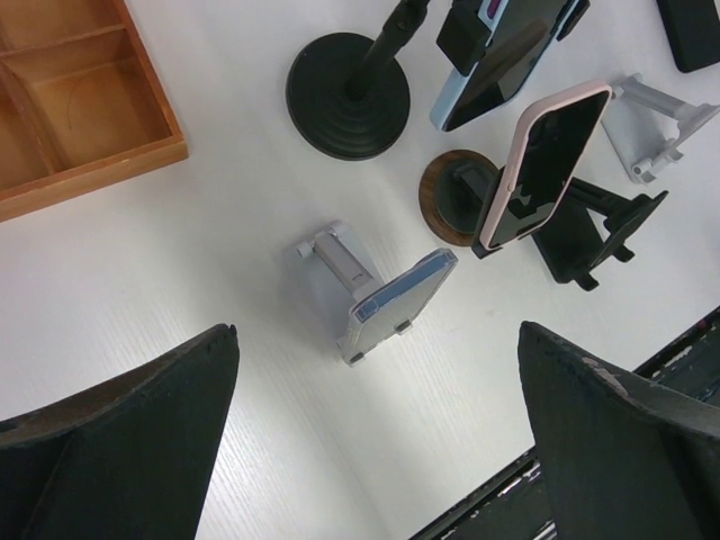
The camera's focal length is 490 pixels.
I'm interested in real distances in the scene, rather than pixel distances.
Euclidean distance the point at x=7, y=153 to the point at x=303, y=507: 35.9 centimetres
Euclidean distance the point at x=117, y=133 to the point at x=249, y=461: 28.2 centimetres
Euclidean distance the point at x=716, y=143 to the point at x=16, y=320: 73.8 centimetres
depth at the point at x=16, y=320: 36.2 centimetres
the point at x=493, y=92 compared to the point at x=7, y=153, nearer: the point at x=493, y=92
